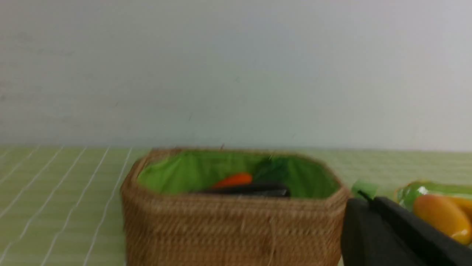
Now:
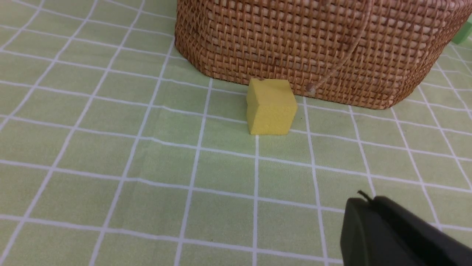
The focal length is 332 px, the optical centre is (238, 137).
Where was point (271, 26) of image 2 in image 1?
[203, 250]
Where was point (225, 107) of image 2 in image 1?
out of view
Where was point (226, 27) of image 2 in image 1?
[167, 256]
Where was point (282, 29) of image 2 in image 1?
[212, 251]
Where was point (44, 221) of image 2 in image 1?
out of view
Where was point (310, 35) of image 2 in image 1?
[236, 251]
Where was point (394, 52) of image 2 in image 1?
[305, 251]
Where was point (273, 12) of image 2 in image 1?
[201, 242]
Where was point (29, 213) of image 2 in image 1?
out of view
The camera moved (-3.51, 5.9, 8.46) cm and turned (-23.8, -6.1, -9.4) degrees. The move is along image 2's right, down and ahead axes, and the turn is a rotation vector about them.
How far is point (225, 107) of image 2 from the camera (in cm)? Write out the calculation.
Match in image 1: out of view, so can't triangulate
Depth ≈ 31.8 cm
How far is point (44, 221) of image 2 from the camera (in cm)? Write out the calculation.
Match in image 1: out of view, so can't triangulate
Depth ≈ 20.3 cm
